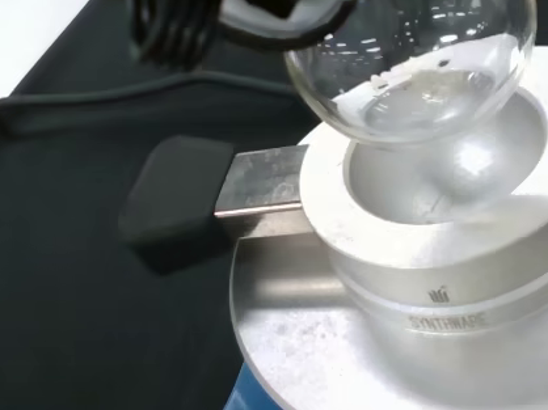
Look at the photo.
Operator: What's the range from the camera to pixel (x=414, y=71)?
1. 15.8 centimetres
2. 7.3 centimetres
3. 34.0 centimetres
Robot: 1.
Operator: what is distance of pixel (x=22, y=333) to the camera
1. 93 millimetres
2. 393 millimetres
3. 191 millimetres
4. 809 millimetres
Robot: 2.
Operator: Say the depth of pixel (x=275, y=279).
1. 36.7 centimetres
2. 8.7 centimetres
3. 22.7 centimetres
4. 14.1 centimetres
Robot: 3.
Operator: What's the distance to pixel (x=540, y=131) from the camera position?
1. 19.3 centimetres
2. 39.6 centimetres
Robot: 1.
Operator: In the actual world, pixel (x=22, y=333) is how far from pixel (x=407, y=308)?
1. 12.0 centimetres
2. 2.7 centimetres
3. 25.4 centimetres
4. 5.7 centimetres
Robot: 3.
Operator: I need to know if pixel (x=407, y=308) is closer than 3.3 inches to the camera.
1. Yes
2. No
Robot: 2.
